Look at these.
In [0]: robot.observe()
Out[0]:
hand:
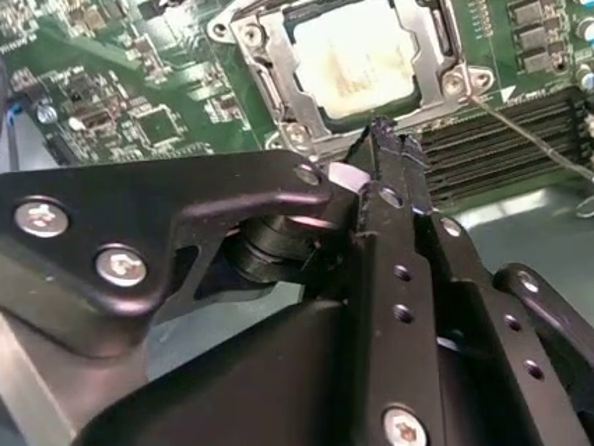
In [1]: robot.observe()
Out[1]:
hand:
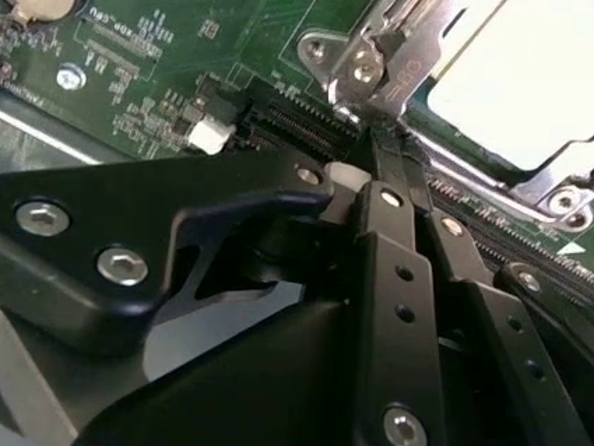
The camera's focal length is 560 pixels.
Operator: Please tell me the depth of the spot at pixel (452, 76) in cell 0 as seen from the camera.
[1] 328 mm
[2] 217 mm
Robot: 2
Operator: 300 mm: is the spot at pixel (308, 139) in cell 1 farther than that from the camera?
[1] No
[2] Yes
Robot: 1
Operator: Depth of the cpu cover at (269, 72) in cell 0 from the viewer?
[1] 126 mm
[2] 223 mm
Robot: 2
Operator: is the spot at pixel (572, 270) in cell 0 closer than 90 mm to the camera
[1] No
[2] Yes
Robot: 1
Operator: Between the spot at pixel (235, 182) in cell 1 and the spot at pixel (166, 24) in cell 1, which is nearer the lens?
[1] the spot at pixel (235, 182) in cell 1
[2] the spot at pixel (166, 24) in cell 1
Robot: 1
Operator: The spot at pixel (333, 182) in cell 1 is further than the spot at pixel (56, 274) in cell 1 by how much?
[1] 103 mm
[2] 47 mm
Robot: 2
